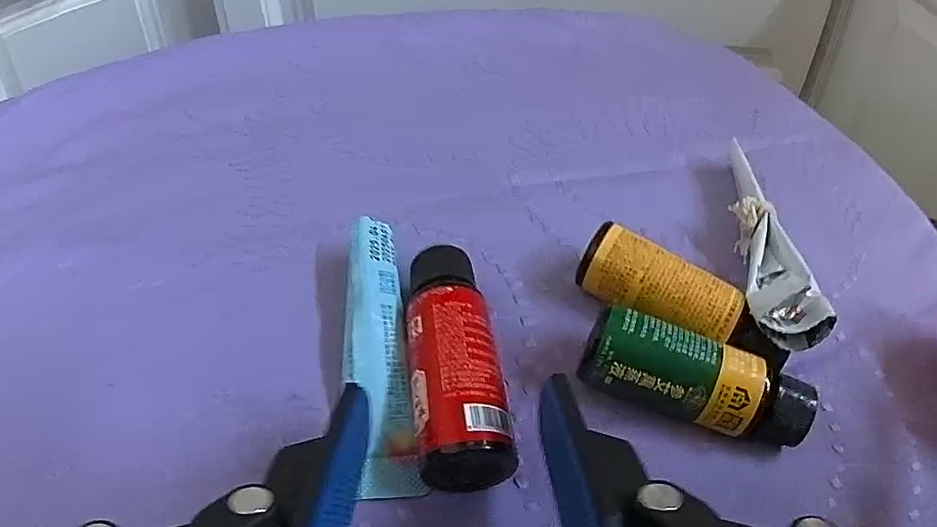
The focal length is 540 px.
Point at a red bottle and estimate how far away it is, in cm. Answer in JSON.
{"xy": [462, 420], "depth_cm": 11.5}
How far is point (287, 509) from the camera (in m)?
0.077
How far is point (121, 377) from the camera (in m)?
0.143
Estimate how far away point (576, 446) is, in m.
0.094
